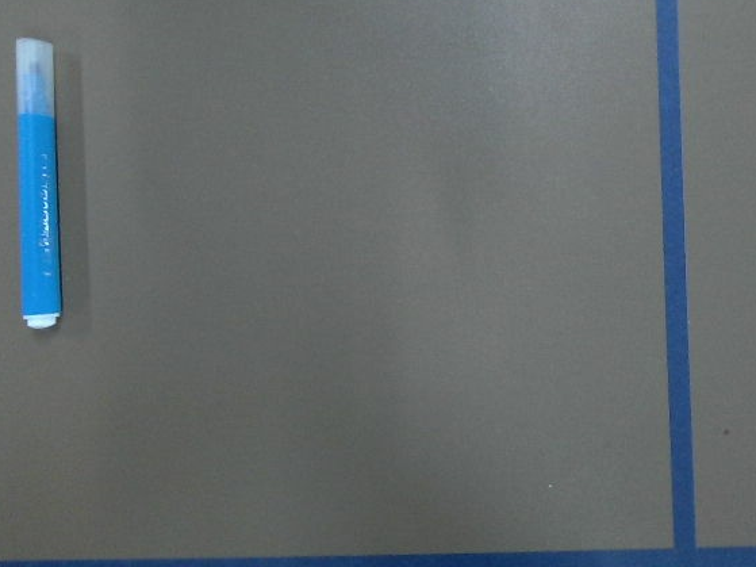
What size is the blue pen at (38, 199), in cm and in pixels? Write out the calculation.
Actual size ≈ 13.4 cm
Endpoints: (35, 39), (42, 327)
Apparent size = √((42 − 35)² + (327 − 39)²) = 288 px
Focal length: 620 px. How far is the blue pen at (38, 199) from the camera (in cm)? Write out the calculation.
Distance = focal length × actual size / apparent size = 620 × 13.4 / 288 = 28.8 cm
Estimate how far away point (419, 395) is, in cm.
29.1
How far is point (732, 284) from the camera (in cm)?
29.1
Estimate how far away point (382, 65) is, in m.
0.299
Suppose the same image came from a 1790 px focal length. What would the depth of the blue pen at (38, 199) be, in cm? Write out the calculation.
Distance = focal length × actual size / apparent size = 1790 × 13.4 / 288 = 83.3 cm
